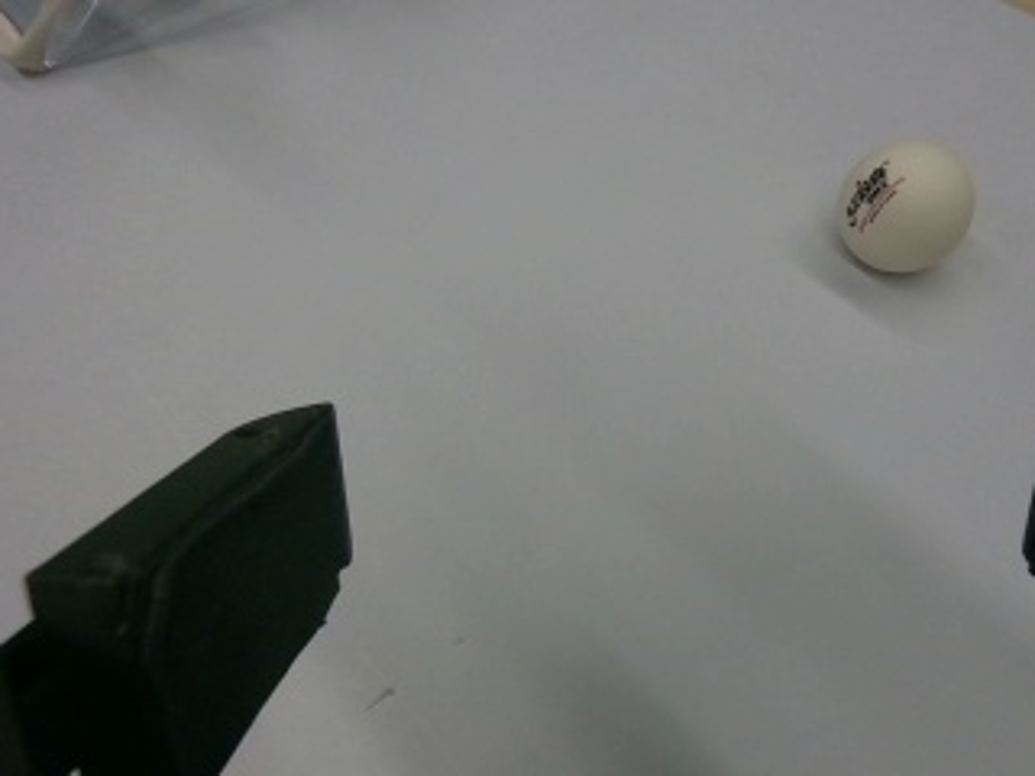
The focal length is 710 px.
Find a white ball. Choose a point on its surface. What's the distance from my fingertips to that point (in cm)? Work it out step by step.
Where the fingertips would meet: at (681, 428), depth ~ 11.2 cm
White ball: at (907, 205), depth ~ 20.1 cm
Ahead = object depth - fingertip depth = 20.1 - 11.2 = 8.9 cm
Right of the fingertips ~ 7.2 cm
Down from the fingertips ~ -5.9 cm
Straight-line distance = sqrt(ahead**2 + right**2 + down**2) = sqrt(8.9**2 + 7.2**2 + (-5.9)**2) = 12.9 cm
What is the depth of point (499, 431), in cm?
18.5
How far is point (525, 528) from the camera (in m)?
0.172
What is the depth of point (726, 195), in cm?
24.1
